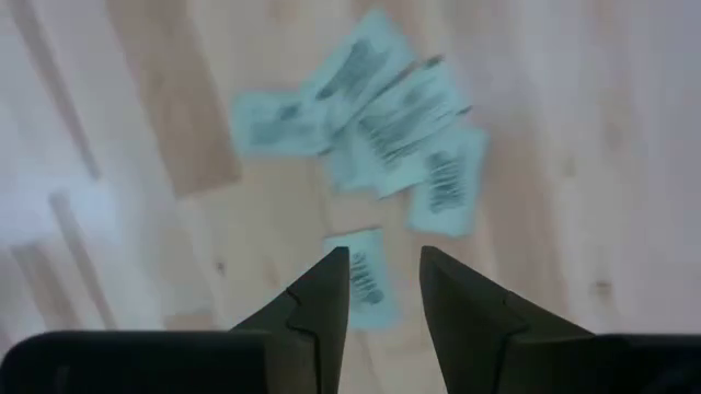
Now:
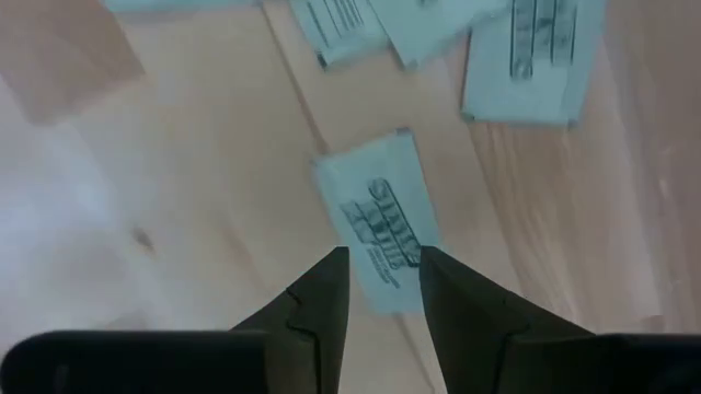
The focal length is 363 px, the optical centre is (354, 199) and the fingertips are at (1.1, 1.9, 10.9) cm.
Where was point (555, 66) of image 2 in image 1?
[455, 208]
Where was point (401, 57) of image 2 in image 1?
[379, 193]
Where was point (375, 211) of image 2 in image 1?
[356, 268]
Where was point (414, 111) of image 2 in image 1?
[381, 221]
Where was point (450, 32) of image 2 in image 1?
[402, 186]
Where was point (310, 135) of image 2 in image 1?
[324, 225]
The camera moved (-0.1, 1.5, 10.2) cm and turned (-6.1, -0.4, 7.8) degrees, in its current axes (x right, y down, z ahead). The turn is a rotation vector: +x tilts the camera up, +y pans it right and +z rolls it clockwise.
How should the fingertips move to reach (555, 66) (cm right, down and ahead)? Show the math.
Same point in image 1: (455, 208)
Lens distortion: small
Corrected for the turn = (455, 208) rotated by (6.1, 0.4, -7.8) degrees = (456, 155)
Parallax in x = 456 − 555 = -99 px
Pixels from centre = 456 − 354 = 102 px
Depth = (focal length × move right − pixels from centre × move ahead) / parallax = (363 × (-0.1) − 102 × 10.2) / (-99) = (-36.3 − 1040.4) / (-99) = -1076.7 / (-99) = 10.9 cm
Right of the camera = (x − centre x) × depth / focal length = (555 − 354) × 10.9 / 363 = 6.0 cm
Down from the camera = (y − centre y) × depth / focal length = (66 − 199) × 10.9 / 363 = -4.0 cm
Offset = (right, down, depth) − fingertips = (6.0, -4.0, 10.9) − (1.1, 1.9, 10.9) = (4.9, -5.9, 0.0) cm
Is that point where the fingertips would close? no
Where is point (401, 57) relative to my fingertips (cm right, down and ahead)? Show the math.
Same point in image 1: (379, 193)
Lens distortion: small
Corrected for the turn = (379, 193) rotated by (6.1, 0.4, -7.8) degrees = (378, 151)
Parallax in y = 151 − 57 = 94 px
Pixels from centre = 151 − 199 = -48 px
Depth = (focal length × move down − pixels from centre × move ahead) / parallax = (363 × 1.5 − (-48) × 10.2) / 94 = (544.5 − (-489.6)) / 94 = 1034.1 / 94 = 11.0 cm
Right of the camera = (x − centre x) × depth / focal length = (401 − 354) × 11.0 / 363 = 1.4 cm
Down from the camera = (y − centre y) × depth / focal length = (57 − 199) × 11.0 / 363 = -4.3 cm
Offset = (right, down, depth) − fingertips = (1.4, -4.3, 11.0) − (1.1, 1.9, 10.9) = (0.3, -6.2, 0.1) cm
Is that point where the fingertips would close? no
